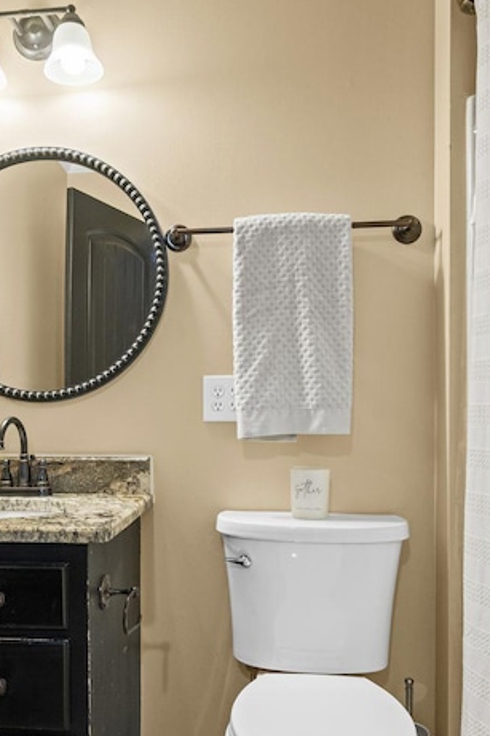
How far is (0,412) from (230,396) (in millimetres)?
661

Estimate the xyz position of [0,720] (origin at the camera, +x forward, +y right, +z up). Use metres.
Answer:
(1.38, -0.49, -0.71)

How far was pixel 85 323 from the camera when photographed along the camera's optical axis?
77.1 inches

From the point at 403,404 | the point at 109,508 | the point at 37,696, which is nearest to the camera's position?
the point at 37,696

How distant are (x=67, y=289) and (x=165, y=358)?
33 centimetres

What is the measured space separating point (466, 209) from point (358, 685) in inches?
43.9

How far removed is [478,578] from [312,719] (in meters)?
0.44

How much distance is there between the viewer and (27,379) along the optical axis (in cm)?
197

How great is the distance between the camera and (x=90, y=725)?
1.39m

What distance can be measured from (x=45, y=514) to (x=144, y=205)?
87 centimetres

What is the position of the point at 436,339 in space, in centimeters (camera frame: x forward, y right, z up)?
(195, 50, 7)

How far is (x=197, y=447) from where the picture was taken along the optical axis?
196 centimetres

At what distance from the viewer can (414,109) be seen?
1985mm

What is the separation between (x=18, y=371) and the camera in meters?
1.97

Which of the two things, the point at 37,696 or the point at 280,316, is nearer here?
the point at 37,696

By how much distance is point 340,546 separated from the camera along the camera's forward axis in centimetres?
171

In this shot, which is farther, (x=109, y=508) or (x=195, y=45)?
(x=195, y=45)

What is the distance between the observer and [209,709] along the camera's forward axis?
1921mm

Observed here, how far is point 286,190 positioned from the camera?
78.2 inches

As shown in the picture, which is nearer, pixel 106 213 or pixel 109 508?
pixel 109 508

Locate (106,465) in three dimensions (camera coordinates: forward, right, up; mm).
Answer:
(1927, -383, -269)

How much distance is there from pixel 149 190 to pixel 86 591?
1.12m

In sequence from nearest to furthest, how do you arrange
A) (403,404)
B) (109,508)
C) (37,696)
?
(37,696), (109,508), (403,404)
